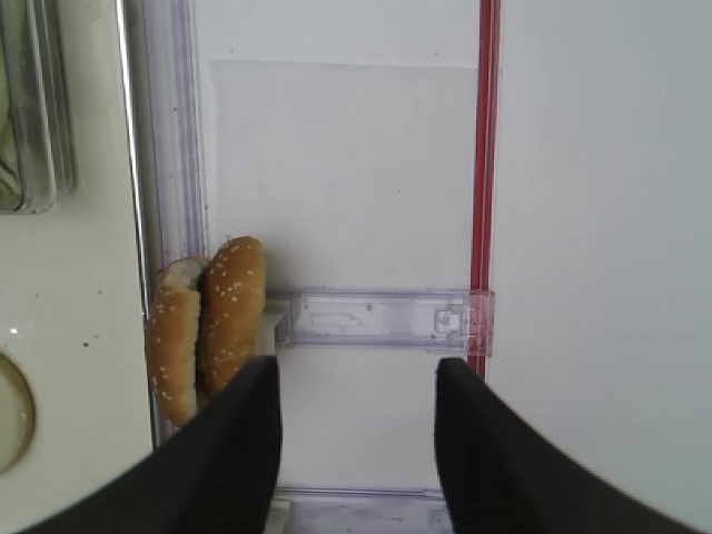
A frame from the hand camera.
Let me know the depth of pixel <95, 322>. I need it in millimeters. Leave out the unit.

324

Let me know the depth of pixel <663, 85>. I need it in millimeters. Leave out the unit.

285

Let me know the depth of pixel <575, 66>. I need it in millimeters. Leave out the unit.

286

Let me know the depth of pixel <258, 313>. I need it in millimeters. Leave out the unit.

242

